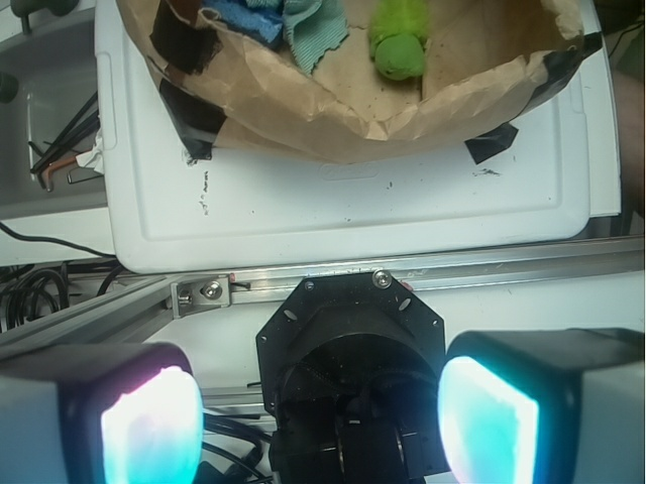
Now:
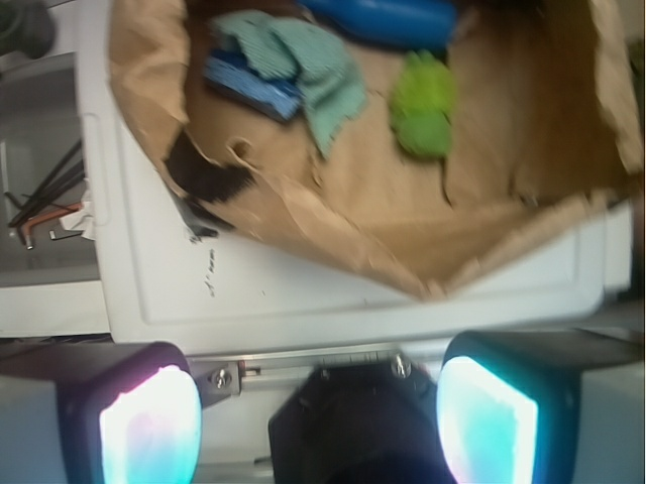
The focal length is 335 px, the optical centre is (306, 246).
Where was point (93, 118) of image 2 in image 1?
[106, 56]
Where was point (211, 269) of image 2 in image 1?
[205, 189]
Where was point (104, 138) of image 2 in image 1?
[115, 73]
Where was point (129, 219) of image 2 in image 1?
[134, 143]
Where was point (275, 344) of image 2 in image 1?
[263, 260]
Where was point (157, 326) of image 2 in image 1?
[156, 241]
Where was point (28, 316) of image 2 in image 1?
[43, 244]
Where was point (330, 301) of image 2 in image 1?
[315, 218]
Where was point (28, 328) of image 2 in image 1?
[42, 255]
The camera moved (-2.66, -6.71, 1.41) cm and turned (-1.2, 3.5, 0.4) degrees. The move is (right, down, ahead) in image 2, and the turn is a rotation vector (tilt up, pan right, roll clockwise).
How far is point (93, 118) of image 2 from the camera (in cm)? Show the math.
In image 1: (106, 56)
Lens distortion: too large to triangulate
Estimated depth ≈ 22.6 cm
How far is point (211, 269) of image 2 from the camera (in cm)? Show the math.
In image 1: (205, 189)
Lens distortion: small
Corrected for the turn = (205, 189) rotated by (1.2, -3.5, -0.4) degrees = (181, 181)
Disparity in y = 181 - 269 = -88 px
Pixels from centre = 181 - 246 = -65 px
Depth = (focal length × move down - pixels from centre × move ahead) / disparity = (335 × (-6.71) - (-65) × 1.41) / (-88) = (-2247.85 - (-91.65)) / (-88) = -2156.2 / (-88) = 24.5 cm
